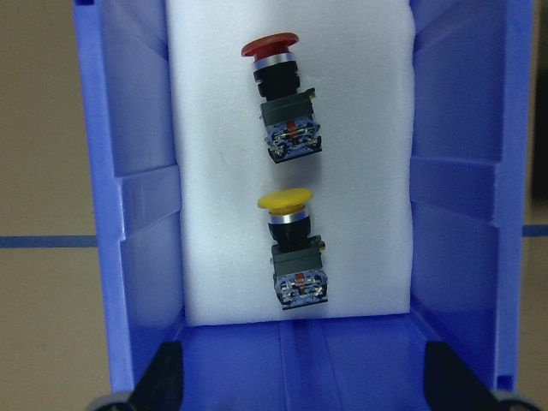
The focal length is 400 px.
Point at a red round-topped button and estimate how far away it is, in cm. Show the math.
Location: (272, 44)
Endpoints: (241, 53), (298, 38)
Apparent span = sqrt((298 - 241)^2 + (53 - 38)^2) = 59 px
Physical span ≈ 3.8 cm
Depth = focal length * physical span / apparent span = 400 * 3.8 / 59 = 25.8 cm
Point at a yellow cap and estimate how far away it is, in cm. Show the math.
Location: (286, 201)
Endpoints: (259, 206), (311, 197)
Apparent span = sqrt((311 - 259)^2 + (206 - 197)^2) = 53 px
Physical span ≈ 3.6 cm
Depth = focal length * physical span / apparent span = 400 * 3.6 / 53 = 27.2 cm
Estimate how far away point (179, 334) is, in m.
0.28
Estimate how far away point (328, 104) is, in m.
0.29
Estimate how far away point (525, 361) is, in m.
0.34
